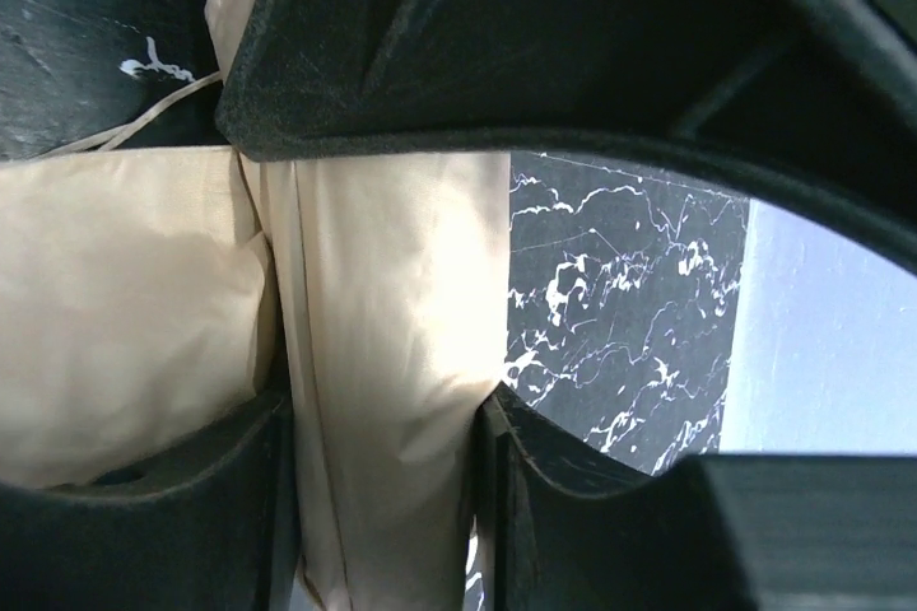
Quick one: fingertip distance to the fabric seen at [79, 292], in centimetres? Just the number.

7.5

